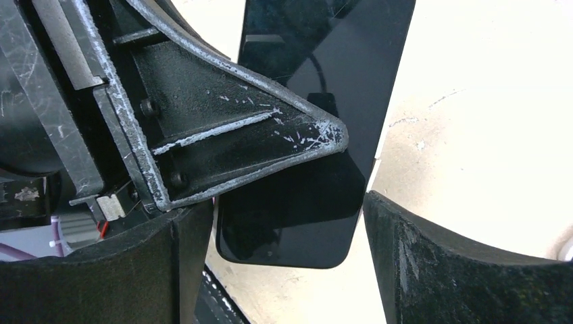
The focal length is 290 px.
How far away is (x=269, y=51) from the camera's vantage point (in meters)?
0.126

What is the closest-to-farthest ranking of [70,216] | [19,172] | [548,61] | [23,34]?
[23,34]
[19,172]
[548,61]
[70,216]

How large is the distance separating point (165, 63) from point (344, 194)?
0.099m

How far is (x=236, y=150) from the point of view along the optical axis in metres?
0.124

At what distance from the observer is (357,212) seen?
150 millimetres

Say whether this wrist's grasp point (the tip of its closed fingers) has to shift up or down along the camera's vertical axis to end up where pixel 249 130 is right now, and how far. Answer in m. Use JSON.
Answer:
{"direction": "up", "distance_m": 0.030}

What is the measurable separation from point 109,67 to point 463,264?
116mm

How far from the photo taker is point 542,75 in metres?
0.205

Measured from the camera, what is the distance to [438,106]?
0.751 ft

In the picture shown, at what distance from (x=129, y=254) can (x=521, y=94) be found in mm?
258

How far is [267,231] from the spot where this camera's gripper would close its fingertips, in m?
0.021

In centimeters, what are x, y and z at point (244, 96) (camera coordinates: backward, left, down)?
(-11.7, 1.9, -2.8)

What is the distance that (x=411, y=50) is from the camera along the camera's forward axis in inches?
9.36

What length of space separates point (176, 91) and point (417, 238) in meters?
0.101

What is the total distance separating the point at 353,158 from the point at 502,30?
0.174 m

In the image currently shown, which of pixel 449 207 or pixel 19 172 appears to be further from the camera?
pixel 449 207

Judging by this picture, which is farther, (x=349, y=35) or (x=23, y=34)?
(x=349, y=35)

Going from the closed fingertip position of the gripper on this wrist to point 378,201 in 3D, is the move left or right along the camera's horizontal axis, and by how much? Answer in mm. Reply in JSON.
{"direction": "right", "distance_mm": 39}

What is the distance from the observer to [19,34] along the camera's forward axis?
86 millimetres

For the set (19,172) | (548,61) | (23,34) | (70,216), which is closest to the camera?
(23,34)

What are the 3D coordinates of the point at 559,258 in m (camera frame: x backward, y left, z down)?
(-0.197, -0.181, 0.062)

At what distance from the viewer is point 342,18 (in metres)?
0.124

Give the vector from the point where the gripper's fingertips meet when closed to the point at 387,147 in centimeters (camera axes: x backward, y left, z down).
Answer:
(-9.3, -8.1, -3.1)

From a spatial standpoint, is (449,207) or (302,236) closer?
(302,236)

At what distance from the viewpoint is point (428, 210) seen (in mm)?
230

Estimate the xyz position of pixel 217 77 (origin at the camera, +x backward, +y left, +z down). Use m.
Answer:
(-0.114, 0.029, -0.035)

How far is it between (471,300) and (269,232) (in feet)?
0.334
